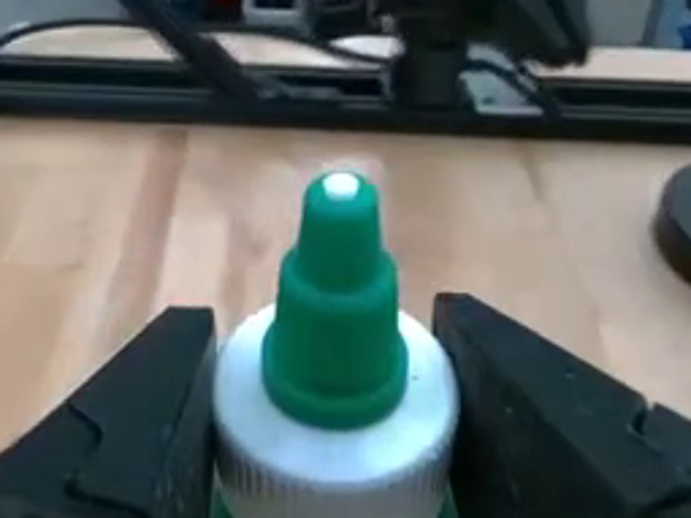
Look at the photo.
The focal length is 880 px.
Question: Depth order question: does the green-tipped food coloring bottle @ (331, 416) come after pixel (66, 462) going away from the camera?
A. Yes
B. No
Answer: A

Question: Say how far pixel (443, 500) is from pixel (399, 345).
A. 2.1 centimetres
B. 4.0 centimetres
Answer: A

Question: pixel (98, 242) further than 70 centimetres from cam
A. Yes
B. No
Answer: B

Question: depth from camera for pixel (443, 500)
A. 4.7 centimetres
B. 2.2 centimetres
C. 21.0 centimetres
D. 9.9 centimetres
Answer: D

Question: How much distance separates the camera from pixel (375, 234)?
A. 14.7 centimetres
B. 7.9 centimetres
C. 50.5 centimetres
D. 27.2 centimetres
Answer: B

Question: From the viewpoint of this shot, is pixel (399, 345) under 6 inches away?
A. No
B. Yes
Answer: B

